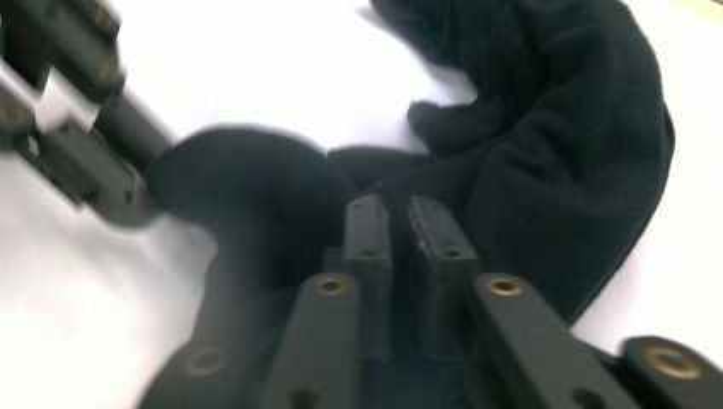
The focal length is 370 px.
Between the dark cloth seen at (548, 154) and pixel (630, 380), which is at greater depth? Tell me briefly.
Looks like the dark cloth seen at (548, 154).
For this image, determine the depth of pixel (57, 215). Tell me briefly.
Looks like 0.161 meters.
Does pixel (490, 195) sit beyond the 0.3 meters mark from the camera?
no
